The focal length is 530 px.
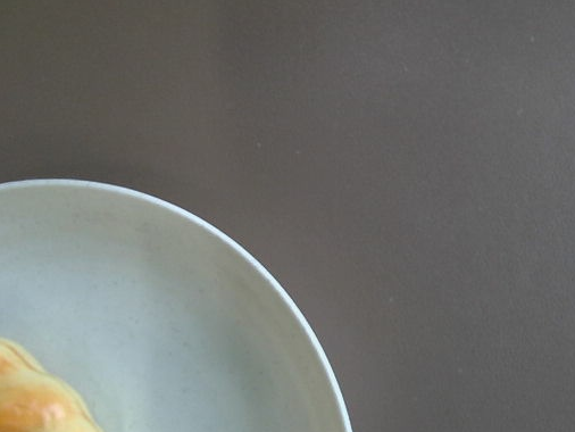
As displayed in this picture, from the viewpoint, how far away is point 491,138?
0.554 feet

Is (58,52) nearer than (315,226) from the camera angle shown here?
No

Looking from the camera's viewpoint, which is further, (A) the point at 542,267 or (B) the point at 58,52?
(B) the point at 58,52

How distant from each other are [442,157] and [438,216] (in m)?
0.02

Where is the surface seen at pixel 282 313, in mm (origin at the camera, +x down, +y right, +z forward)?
(30, -2, 161)

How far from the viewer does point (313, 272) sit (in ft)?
0.57

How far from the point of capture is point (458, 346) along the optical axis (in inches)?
6.46

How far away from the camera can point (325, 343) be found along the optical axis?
0.563 feet

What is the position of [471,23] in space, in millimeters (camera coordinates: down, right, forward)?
(-64, 61, 174)

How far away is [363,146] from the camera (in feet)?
0.58

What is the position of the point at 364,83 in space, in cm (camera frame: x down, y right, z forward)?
(-4.5, 2.6, 17.8)

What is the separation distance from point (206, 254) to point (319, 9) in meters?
0.09

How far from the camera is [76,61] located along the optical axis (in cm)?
19.8

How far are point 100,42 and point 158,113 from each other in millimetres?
36

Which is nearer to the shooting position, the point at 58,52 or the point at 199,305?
the point at 199,305

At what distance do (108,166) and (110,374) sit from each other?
0.07 meters

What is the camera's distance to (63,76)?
19.8cm

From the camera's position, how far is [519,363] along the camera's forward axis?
160mm

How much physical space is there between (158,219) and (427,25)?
0.11 m

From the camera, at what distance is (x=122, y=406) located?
6.73 inches

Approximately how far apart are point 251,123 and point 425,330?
0.09 metres
